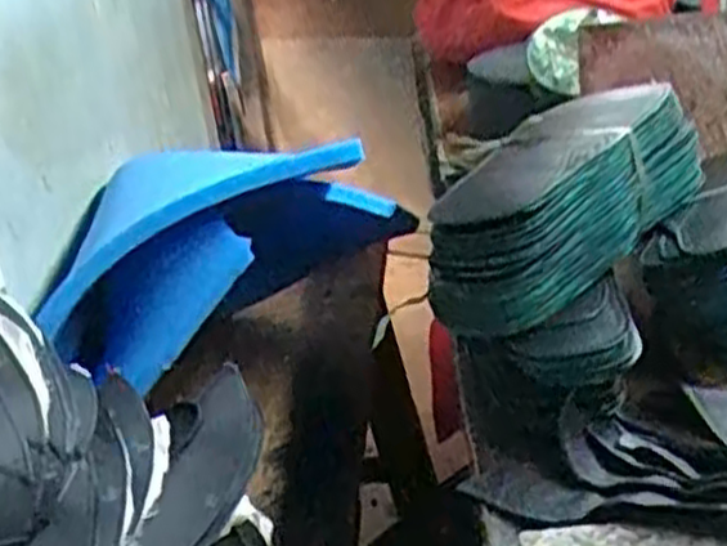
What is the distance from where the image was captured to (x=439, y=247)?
1.842ft

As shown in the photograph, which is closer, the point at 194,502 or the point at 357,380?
the point at 194,502

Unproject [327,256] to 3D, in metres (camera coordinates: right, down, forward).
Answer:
(-0.048, -0.021, 1.341)

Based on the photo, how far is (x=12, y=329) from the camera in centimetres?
79.1

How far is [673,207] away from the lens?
2.157 ft

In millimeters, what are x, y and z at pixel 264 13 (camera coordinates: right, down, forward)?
(-274, -717, 2798)

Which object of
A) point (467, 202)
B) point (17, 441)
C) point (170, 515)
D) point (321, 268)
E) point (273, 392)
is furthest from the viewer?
point (321, 268)

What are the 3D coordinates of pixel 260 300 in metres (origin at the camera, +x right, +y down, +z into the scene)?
(-0.139, 0.037, 1.365)

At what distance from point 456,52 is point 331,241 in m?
0.28

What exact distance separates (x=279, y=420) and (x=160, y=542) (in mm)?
367

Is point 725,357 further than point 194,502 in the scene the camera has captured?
No

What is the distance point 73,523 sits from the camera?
74.4 centimetres

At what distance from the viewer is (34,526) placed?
2.292 ft

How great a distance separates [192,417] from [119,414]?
6.5 centimetres

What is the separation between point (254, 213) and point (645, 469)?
573 mm

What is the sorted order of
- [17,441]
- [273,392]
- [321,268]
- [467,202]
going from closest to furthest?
[467,202] < [17,441] < [273,392] < [321,268]

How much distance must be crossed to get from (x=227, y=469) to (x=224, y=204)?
0.844ft

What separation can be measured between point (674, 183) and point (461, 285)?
0.635 feet

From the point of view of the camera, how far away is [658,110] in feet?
2.15

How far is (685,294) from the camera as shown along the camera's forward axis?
0.58 metres

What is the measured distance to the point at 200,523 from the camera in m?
0.82

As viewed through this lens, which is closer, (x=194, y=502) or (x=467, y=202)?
(x=467, y=202)

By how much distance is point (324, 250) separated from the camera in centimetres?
130.8
